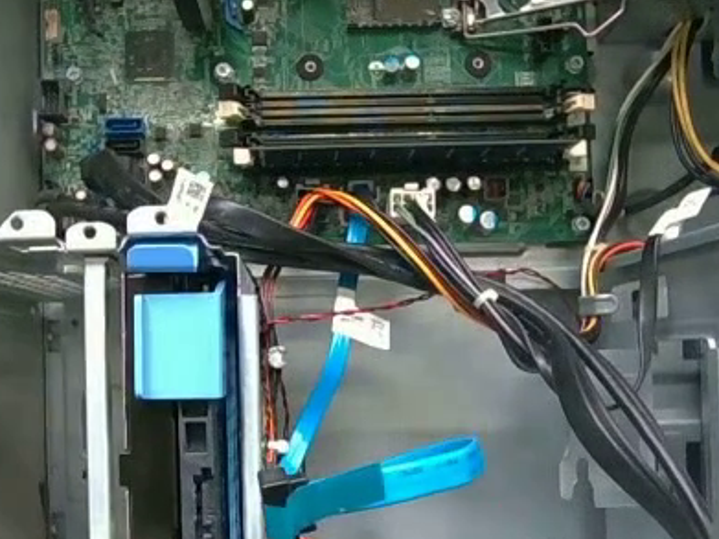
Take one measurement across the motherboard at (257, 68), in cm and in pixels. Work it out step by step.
Physical span ~ 24.3 cm
Endpoints: (43, 68), (589, 68)
Span in pixels = 589 - 43 = 546 px
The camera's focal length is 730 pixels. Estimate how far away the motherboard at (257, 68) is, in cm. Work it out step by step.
Distance = focal length * physical span / span in pixels = 730 * 24.3 / 546 = 32.5 cm
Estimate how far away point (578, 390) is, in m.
0.23
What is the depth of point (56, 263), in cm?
19.6
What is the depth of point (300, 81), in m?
0.32
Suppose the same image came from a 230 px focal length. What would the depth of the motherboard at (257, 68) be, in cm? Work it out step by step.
Distance = focal length * physical span / span in pixels = 230 * 24.3 / 546 = 10.2 cm
